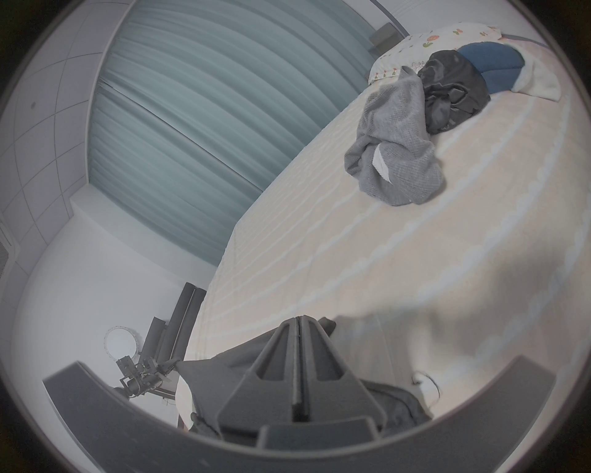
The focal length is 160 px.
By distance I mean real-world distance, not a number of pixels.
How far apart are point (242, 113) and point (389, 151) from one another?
128.2 cm

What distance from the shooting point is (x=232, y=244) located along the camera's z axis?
3.526 ft

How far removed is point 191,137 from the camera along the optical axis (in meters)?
1.09

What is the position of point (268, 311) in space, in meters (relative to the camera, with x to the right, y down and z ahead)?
(-0.056, 0.157, 0.315)

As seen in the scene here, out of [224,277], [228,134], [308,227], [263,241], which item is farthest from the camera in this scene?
[228,134]

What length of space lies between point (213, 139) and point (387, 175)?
1.43m

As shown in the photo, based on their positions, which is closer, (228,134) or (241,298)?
(241,298)

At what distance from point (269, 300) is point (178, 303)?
2.16 meters

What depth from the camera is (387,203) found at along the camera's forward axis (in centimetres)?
21.7

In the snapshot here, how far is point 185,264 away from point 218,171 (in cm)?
146.6

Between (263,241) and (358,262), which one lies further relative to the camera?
(263,241)

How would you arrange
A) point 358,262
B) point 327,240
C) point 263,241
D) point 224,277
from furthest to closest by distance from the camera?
point 224,277, point 263,241, point 327,240, point 358,262

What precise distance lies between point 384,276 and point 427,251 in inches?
2.26

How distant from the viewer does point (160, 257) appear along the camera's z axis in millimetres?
1753

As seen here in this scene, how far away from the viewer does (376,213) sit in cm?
23.4

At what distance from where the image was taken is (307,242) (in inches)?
13.56

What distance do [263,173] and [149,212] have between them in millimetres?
1637

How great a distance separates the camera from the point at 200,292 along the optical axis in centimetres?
195.5

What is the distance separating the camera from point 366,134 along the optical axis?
25.2cm

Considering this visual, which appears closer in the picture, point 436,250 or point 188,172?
point 436,250

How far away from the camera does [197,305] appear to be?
183.0 cm

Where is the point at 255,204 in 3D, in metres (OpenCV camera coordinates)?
(-0.312, -0.253, 1.226)

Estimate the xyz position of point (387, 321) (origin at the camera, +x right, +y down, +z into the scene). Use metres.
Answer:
(0.098, 0.090, 0.143)
